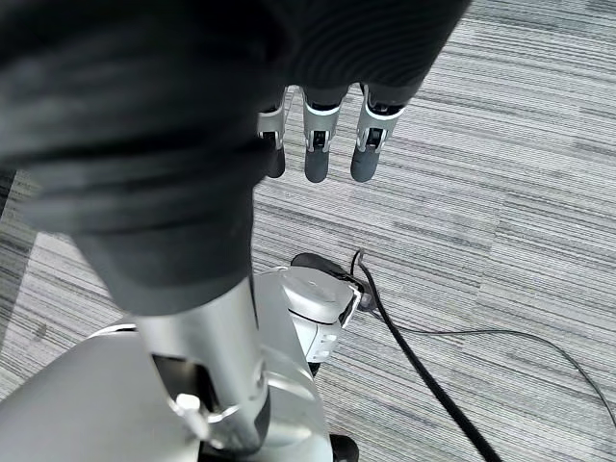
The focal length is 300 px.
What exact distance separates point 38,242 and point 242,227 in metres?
0.981

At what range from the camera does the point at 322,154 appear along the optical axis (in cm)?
18.7

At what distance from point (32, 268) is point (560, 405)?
1194 millimetres

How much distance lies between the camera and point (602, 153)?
1.750ft

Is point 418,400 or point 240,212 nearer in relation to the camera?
point 240,212

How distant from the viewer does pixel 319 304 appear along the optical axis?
1.035 ft

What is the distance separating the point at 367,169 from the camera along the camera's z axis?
178 mm

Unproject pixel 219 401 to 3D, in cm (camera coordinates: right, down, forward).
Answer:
(-1.9, 3.9, 7.7)

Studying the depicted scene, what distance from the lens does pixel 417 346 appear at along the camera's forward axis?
1.882 ft

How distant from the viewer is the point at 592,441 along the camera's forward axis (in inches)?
20.14

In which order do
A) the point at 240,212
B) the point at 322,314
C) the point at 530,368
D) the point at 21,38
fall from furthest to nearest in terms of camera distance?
the point at 530,368
the point at 322,314
the point at 240,212
the point at 21,38

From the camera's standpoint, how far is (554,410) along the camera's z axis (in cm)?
52.7

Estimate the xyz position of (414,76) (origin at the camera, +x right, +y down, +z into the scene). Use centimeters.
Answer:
(3.0, -4.2, 7.6)

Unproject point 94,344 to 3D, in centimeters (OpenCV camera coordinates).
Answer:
(-8.2, 4.1, 12.5)

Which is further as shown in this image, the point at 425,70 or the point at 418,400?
the point at 418,400

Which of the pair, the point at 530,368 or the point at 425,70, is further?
the point at 530,368

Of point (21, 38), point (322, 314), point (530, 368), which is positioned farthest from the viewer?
point (530, 368)

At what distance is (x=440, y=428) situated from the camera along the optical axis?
56.0 centimetres

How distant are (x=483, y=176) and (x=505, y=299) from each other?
0.750ft

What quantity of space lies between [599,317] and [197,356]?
28.37 inches

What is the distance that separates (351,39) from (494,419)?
0.689 m

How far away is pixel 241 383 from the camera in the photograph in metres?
0.078
